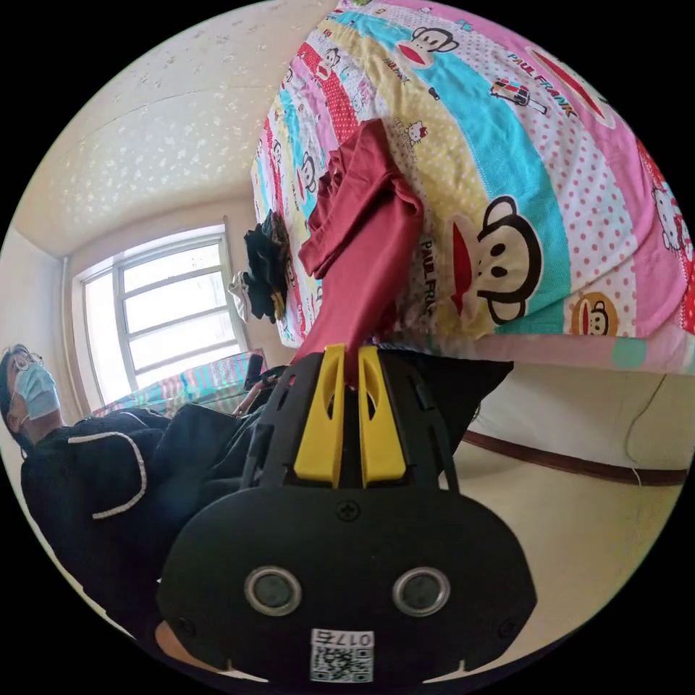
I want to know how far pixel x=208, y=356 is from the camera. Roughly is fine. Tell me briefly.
Estimated at 1.75 metres.

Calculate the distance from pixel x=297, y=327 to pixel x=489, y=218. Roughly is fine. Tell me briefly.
~0.93 metres

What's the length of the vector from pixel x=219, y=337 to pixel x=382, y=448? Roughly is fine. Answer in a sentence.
It comes to 2.16 metres.

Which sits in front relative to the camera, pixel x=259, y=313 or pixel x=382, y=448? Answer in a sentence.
Pixel x=382, y=448 sits closer.

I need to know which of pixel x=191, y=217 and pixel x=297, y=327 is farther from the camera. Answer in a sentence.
Pixel x=191, y=217 is the more distant one.

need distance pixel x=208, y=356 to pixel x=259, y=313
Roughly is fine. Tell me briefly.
Straight line: 1.12 metres.

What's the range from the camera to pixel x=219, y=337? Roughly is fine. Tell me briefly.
About 1.78 metres.

